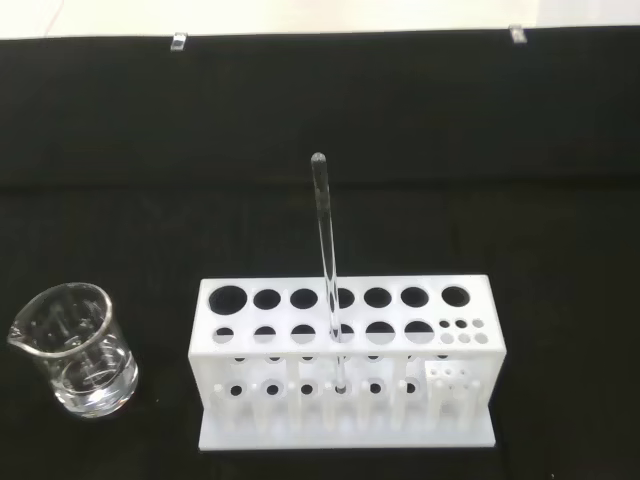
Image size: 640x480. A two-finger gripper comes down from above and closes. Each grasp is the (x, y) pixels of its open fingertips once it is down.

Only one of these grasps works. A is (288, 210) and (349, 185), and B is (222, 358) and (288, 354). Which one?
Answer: A

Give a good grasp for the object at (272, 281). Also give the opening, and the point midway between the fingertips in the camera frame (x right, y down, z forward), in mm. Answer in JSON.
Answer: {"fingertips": [[334, 213], [337, 184]], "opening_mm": 25, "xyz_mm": [8, -25, 358]}

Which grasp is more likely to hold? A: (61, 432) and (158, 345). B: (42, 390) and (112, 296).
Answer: B

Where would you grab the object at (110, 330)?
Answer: [[12, 372], [126, 311]]

